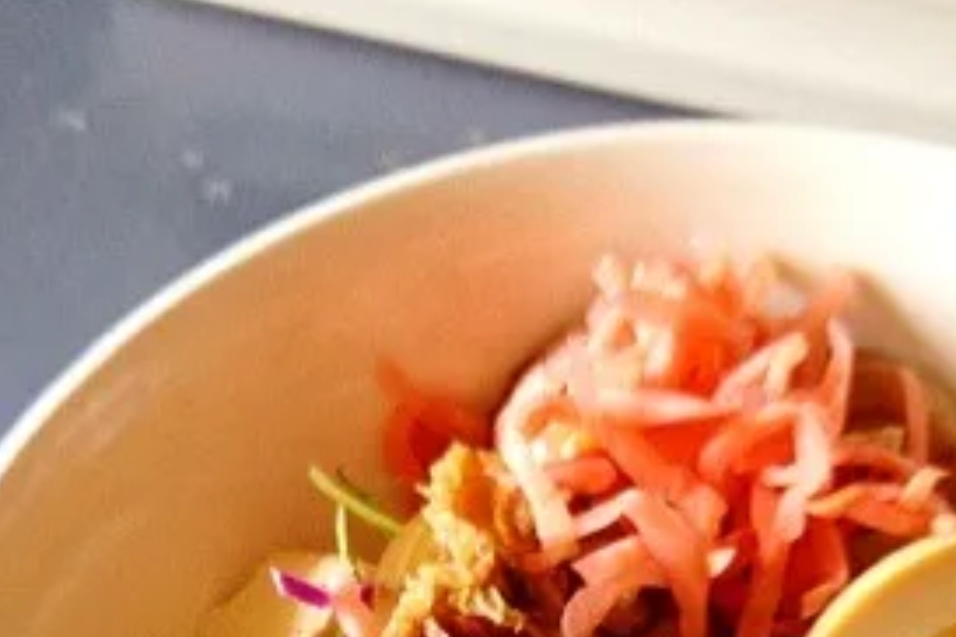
From the viewpoint of this photo, the red shredded topping @ [702, 463] is 380 millimeters away.
The z-distance from the camera to the egg white @ [936, 610] is 361 millimeters.
